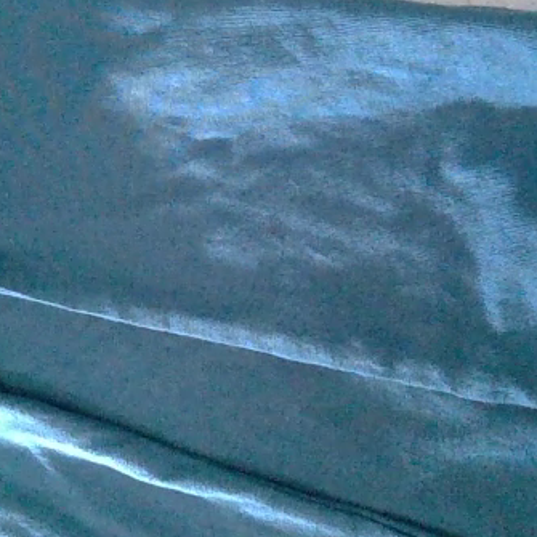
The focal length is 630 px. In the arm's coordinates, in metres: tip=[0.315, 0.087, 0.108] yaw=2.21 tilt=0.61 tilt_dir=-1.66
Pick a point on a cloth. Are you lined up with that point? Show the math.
Cloth: pixel (274, 295)
Going straight down, the gripper lands at: (425, 332)
Gap right in the image ≈ -0.049 m
Gap up in the image ≈ 0.006 m
Image right, in the arm's axes = (cos(yaw), sin(yaw)) = (cos(2.21), sin(2.21)) = (-0.597, 0.803)
Image up, in the arm's axes = (-sin(yaw), cos(yaw)) = (-0.803, -0.597)
Move = gap right × image right + gap up × image up = -0.049 × (-0.597, 0.803) + 0.006 × (-0.803, -0.597) = (0.024, -0.043) m
Target = tip + move = (0.315, 0.087) + (0.024, -0.043) = (0.339, 0.044) m
Length of the move = √(0.024² + (-0.043)²) = 0.049 m
Lined up (within 0.02 m)? 0.049 ≥ 0.02, so no
